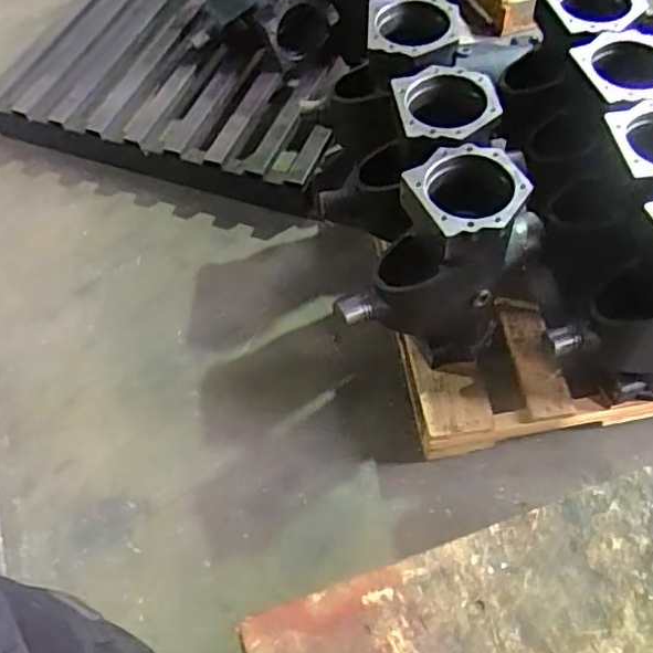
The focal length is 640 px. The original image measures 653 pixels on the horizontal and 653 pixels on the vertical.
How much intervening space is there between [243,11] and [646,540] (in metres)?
1.75

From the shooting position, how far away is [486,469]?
1354 mm

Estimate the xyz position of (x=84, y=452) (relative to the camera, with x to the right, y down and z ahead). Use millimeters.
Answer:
(-547, 288, 1461)

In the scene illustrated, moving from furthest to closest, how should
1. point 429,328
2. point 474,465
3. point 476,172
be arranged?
point 474,465
point 429,328
point 476,172

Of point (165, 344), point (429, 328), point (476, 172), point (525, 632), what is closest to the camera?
point (525, 632)

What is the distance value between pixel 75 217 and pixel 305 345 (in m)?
0.81

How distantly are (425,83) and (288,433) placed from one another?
76.1 centimetres

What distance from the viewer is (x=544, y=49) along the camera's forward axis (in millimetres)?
1265

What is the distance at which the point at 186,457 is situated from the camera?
56.50 inches

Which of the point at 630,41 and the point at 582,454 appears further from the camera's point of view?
the point at 582,454

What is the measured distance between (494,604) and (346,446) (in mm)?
689

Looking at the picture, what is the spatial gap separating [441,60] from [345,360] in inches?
25.55

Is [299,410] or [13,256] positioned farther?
[13,256]

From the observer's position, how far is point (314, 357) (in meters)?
1.52

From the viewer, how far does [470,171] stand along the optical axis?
3.593ft

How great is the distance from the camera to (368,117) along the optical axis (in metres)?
1.45

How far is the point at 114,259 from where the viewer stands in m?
1.77

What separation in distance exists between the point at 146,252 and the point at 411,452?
89.5 centimetres

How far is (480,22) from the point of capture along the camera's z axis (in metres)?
1.91

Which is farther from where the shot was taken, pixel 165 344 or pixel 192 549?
pixel 165 344

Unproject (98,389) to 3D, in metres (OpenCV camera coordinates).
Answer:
(-0.542, 0.154, 1.557)

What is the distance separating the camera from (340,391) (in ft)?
4.77

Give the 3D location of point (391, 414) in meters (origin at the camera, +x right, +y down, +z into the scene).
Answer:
(0.145, 0.197, 1.400)
